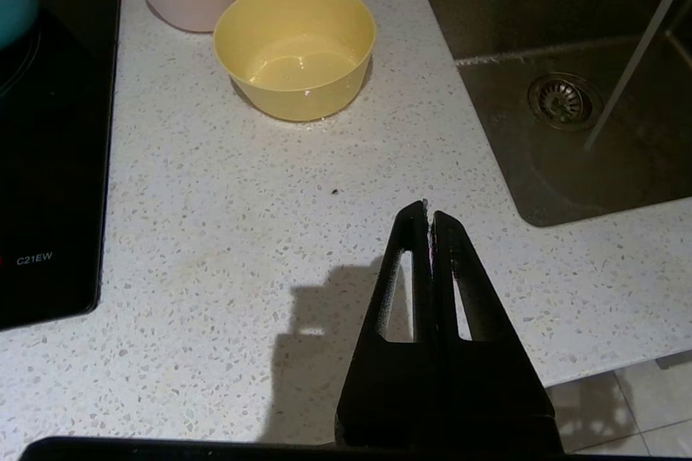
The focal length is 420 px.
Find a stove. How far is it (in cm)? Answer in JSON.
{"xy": [43, 80], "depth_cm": 32.6}
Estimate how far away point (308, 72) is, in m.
0.343
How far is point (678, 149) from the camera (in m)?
0.581
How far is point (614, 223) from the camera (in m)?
0.299
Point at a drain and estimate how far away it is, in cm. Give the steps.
Location: (564, 98)
Endpoints: (528, 101), (601, 101)
Size in the image = 601 − 528 = 73 px
True size ≈ 11.0 cm
Distance = focal length × true size ÷ size in the image = 420 × 11.0 ÷ 73 = 63.3 cm
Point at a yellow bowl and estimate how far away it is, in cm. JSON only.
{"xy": [291, 43], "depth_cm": 34.8}
